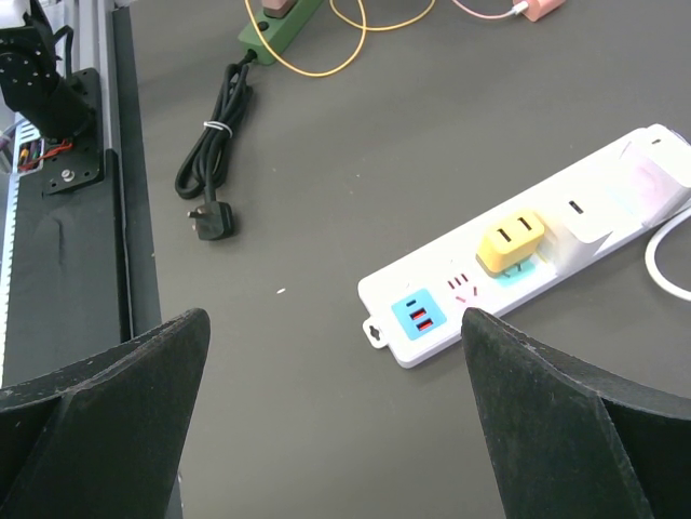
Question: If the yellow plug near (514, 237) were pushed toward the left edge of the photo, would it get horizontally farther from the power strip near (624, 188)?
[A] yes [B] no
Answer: [A]

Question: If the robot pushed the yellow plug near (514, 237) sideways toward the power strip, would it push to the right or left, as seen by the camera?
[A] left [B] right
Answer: [B]

